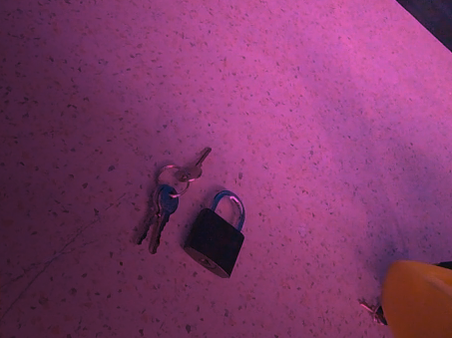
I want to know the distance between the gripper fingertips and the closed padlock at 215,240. Roughly 0.136 m.
